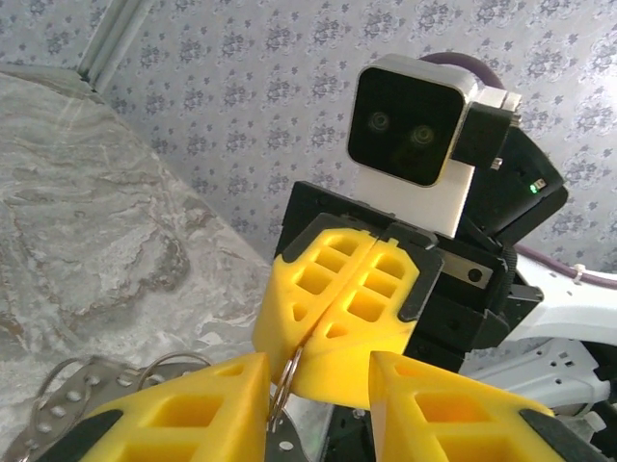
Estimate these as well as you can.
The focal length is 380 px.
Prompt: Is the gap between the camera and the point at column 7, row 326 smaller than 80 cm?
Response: yes

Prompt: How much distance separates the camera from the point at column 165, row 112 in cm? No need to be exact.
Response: 76 cm

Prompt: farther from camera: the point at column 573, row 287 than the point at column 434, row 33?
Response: no

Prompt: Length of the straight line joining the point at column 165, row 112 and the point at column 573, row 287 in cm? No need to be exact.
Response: 74 cm

